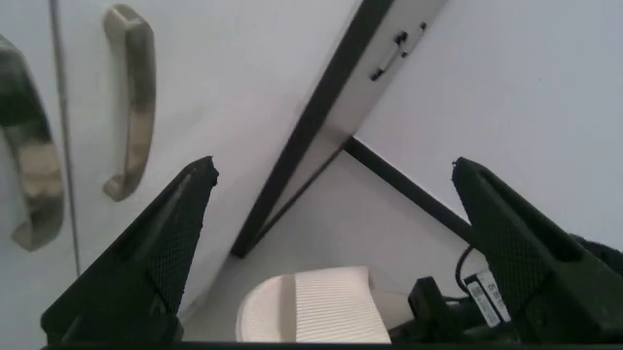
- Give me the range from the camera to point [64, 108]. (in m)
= 0.166
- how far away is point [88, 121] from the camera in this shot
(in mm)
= 183
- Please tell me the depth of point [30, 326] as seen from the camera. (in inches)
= 8.8
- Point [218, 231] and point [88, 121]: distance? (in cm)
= 35.1
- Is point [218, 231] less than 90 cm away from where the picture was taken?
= Yes
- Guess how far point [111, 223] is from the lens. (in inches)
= 9.8
